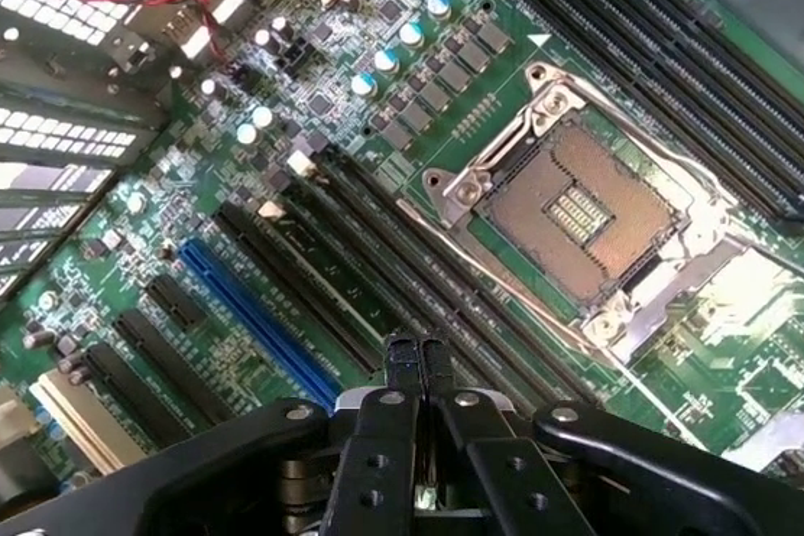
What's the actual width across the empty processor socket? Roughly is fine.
About 0.06 m, judging by the image.

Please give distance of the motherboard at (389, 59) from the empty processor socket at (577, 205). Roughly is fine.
I'd say 0.09 m.

